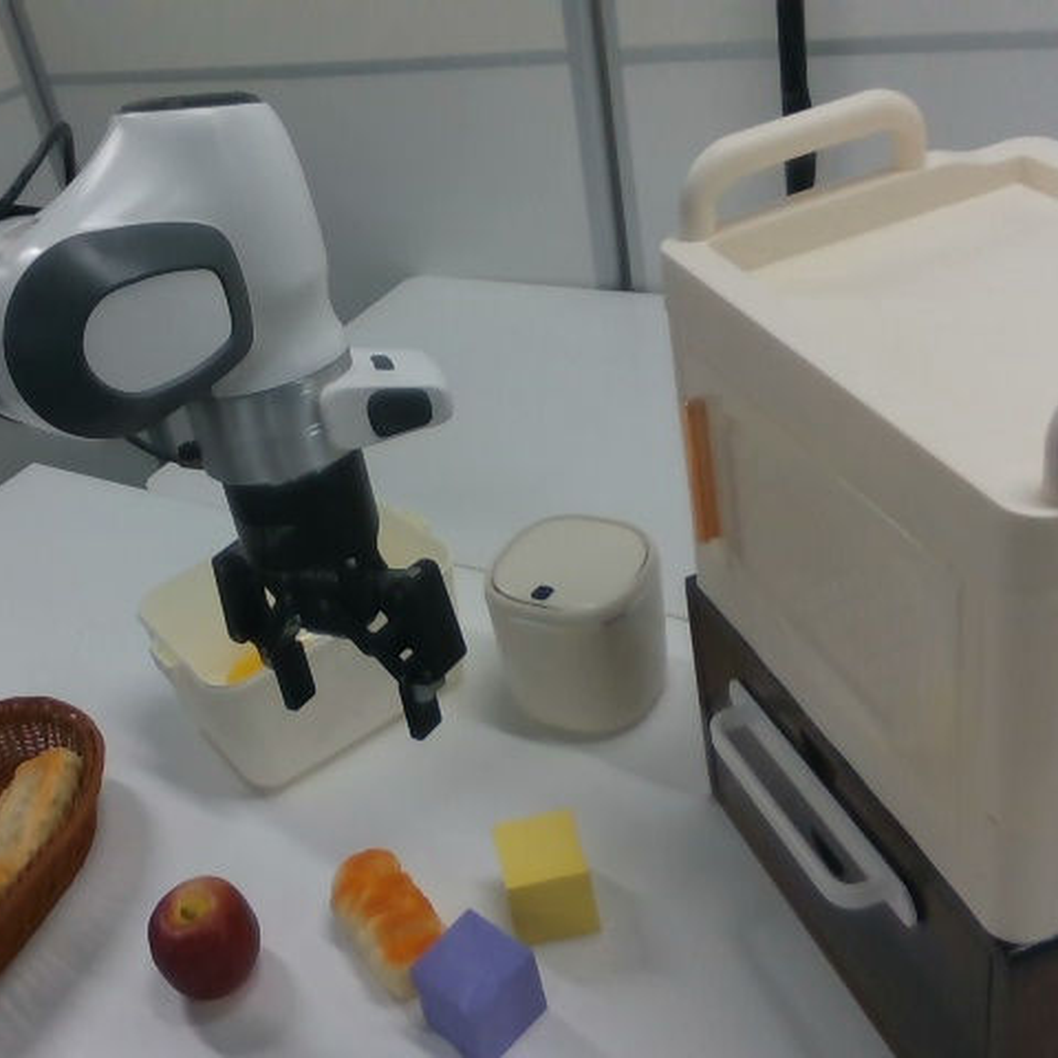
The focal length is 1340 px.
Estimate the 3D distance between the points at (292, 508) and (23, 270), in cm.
18.0
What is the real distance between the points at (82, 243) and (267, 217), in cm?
9.0
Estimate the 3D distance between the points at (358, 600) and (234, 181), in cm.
22.5
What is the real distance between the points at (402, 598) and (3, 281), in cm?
24.7
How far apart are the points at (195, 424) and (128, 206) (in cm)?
12.4
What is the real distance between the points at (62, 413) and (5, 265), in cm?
6.6
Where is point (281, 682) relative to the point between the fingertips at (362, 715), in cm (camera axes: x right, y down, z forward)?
-4.7, -1.7, 1.2
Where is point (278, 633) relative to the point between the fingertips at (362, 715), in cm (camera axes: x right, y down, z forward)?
-4.6, -4.8, -2.0
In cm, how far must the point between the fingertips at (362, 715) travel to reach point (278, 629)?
7.2
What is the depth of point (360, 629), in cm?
70.0
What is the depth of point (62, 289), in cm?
54.7
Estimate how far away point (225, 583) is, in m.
0.757
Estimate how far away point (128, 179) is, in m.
0.576
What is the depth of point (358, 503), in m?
0.681
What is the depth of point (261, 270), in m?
0.607
